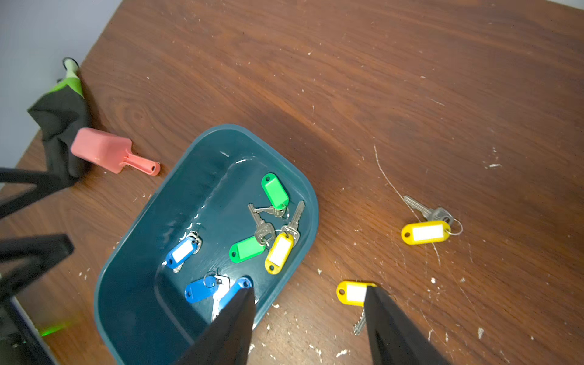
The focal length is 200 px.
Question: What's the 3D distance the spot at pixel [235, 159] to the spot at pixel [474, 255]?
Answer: about 29.3 cm

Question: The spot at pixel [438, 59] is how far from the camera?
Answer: about 26.4 cm

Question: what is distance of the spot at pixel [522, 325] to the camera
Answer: about 19.5 cm

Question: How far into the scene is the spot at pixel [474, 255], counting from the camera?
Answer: about 21.4 cm

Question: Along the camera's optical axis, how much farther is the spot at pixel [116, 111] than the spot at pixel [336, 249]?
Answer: about 13.1 cm

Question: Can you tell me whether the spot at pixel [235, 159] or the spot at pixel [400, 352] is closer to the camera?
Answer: the spot at pixel [400, 352]

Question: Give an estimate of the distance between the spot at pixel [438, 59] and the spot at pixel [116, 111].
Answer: about 52.5 cm

